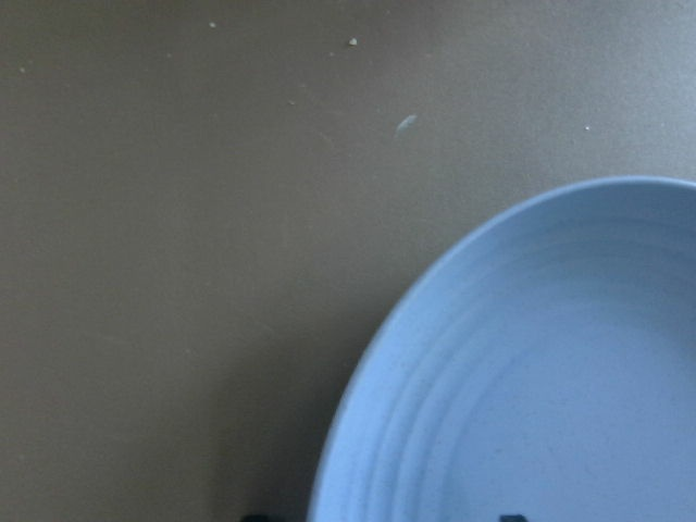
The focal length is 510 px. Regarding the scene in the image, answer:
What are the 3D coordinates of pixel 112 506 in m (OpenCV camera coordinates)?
(-0.065, 0.066, 0.138)

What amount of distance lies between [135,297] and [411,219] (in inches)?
3.60

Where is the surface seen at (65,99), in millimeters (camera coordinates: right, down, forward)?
(-87, -51, 155)

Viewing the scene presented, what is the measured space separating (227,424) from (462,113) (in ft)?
0.44

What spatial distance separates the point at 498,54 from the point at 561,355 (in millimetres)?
114

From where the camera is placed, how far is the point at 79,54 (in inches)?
6.23

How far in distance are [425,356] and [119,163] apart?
0.11 metres

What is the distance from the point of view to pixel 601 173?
195 mm

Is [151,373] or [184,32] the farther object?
[184,32]

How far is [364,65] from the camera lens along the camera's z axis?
18.0cm

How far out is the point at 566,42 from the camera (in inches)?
7.95

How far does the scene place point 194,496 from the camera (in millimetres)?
143

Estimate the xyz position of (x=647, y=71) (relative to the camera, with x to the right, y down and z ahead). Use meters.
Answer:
(0.124, -0.080, 0.209)

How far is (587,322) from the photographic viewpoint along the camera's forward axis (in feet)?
0.58

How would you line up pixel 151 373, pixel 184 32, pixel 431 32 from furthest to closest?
1. pixel 431 32
2. pixel 184 32
3. pixel 151 373

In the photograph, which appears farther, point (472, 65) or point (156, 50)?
point (472, 65)

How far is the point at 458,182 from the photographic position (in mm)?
180

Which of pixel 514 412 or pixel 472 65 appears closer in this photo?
pixel 514 412

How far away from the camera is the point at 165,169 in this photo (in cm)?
15.8

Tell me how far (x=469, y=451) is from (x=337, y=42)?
14.6 cm

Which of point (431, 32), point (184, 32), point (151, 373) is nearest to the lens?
point (151, 373)

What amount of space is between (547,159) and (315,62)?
92 millimetres

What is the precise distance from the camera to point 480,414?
6.48 inches
